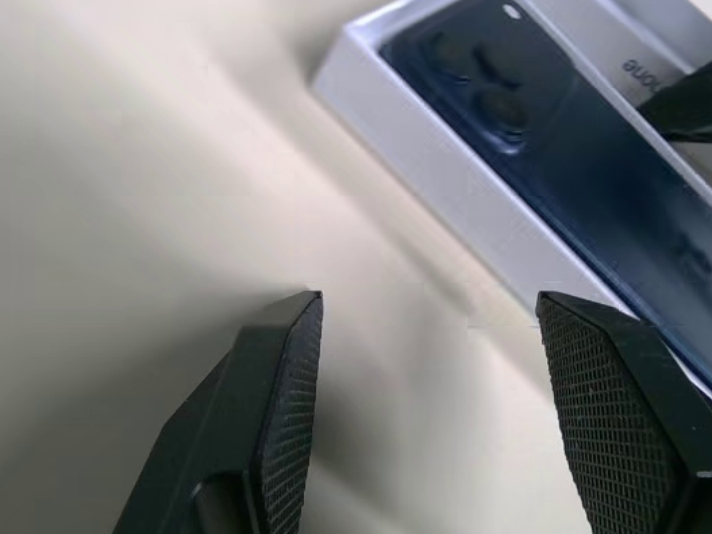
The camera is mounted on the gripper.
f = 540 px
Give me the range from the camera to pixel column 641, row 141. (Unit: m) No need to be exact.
about 0.17 meters

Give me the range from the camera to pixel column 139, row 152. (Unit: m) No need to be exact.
about 0.10 meters

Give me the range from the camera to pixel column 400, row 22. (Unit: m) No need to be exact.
about 0.13 meters

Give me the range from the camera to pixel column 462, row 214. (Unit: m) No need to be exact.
about 0.12 meters

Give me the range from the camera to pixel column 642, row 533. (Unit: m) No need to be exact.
about 0.06 meters

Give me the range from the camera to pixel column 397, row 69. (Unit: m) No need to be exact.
about 0.11 meters

